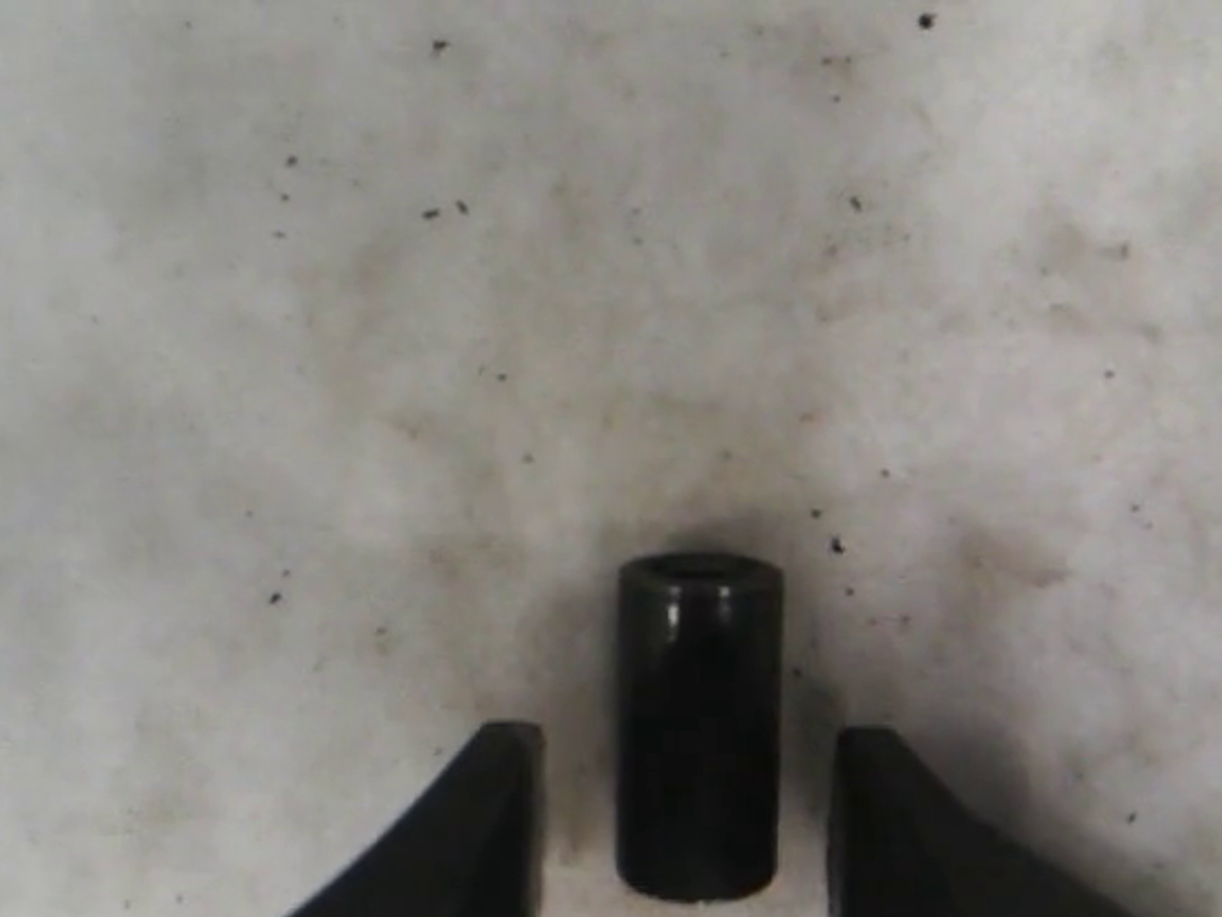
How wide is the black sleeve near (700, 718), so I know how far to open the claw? 0.018 m
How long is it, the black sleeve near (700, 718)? 0.038 m
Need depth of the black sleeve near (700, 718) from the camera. 0.117 m
